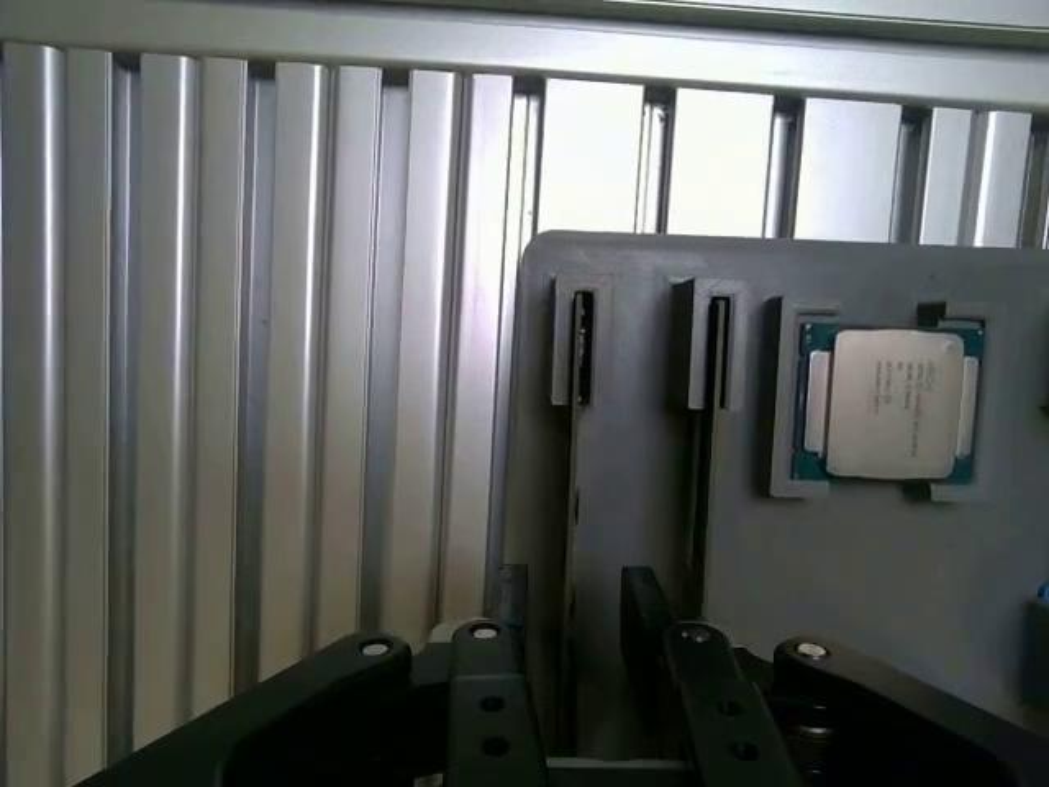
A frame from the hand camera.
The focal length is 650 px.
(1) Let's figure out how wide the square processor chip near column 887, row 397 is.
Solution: roughly 5.1 cm
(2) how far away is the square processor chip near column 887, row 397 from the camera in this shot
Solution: roughly 18.0 cm
